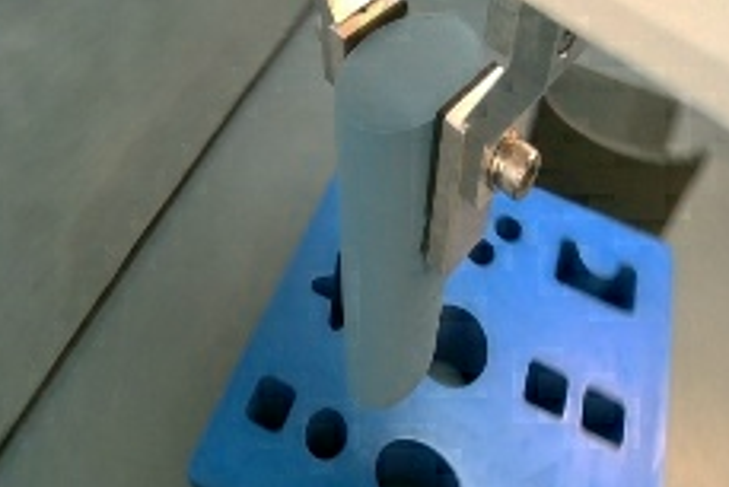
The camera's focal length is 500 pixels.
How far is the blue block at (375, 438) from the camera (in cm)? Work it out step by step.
Actual span: about 24.1 cm
Opposite edges: (209, 431), (661, 451)
Span in the image = sqrt((661 - 209)^2 + (451 - 431)^2) = 452 px
Depth = focal length * actual span / span in the image = 500 * 24.1 / 452 = 26.7 cm
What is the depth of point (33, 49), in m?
0.323
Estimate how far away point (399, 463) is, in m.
0.277
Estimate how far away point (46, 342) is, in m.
0.318
